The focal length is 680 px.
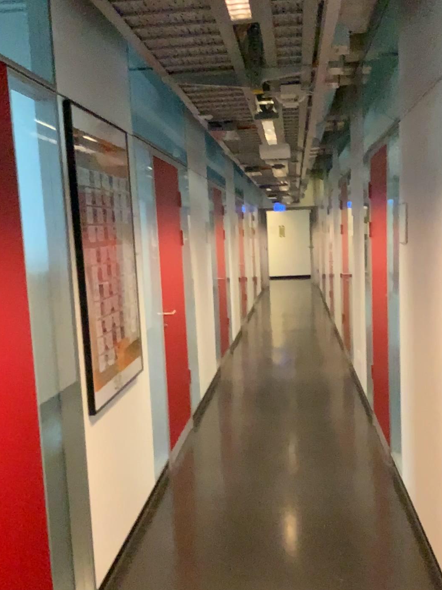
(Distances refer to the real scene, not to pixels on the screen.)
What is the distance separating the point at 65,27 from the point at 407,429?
100 inches

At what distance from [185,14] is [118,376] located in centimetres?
177

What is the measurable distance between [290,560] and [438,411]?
1.03 m

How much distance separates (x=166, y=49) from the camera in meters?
2.73

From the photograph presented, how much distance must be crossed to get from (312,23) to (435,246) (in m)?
1.09

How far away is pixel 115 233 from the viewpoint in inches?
134

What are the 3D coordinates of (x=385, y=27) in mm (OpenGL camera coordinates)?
(765, 1244, -3175)

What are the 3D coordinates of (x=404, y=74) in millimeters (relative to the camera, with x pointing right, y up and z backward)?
(860, 1032, -3189)

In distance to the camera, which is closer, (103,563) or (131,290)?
(103,563)

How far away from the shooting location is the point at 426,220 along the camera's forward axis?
122 inches

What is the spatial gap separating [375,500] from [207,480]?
1.08 meters

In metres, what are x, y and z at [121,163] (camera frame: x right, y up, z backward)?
(-0.51, 0.68, -3.57)

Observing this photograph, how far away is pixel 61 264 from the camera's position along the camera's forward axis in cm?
264

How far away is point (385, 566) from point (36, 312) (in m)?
2.00

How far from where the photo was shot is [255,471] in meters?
4.43

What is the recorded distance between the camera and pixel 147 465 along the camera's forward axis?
4079 mm

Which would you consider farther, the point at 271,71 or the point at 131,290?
the point at 131,290

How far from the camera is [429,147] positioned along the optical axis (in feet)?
9.78

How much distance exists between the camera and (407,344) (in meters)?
3.58

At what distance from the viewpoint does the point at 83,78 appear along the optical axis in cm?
300
